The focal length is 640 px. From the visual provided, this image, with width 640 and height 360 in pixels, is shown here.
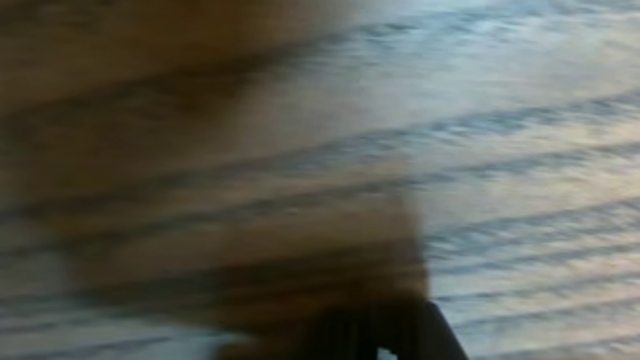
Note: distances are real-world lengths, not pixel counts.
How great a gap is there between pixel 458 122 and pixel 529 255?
25 mm

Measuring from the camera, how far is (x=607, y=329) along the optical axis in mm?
104

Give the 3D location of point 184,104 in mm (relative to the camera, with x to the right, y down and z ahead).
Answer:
(-17, -10, 82)

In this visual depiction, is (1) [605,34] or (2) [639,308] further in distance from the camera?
(2) [639,308]

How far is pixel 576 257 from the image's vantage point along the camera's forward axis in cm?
9.8

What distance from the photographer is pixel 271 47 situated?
80 millimetres

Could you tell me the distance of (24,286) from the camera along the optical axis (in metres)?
0.092

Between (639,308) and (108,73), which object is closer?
(108,73)

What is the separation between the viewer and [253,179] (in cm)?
8.8

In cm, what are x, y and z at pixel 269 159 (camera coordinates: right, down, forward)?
(-0.7, -0.3, 8.7)

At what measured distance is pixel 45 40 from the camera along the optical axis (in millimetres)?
77

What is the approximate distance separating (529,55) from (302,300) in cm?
4.8

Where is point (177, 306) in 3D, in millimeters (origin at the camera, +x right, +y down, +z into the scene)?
(-20, 18, 95)

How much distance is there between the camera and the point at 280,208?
9.0 centimetres

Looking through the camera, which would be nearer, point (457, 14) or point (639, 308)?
point (457, 14)

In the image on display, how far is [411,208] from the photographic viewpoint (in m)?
0.092

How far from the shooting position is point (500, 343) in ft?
0.340

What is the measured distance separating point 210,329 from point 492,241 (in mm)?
44

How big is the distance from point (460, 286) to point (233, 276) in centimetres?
3.4

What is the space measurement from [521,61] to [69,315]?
0.237 ft
